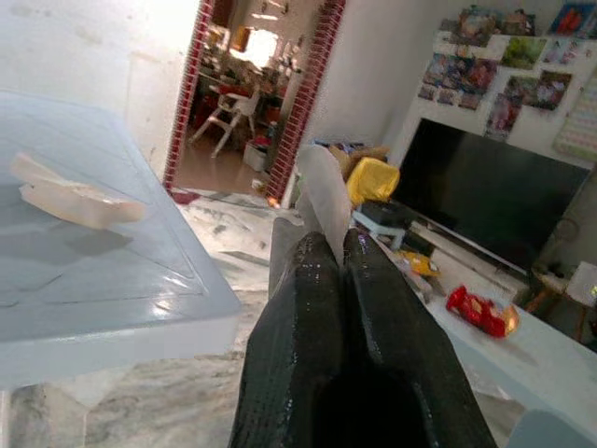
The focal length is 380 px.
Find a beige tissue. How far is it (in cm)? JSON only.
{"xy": [77, 203], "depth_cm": 36.5}
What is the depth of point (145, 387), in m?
1.088
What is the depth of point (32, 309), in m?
0.254
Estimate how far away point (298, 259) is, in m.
0.074
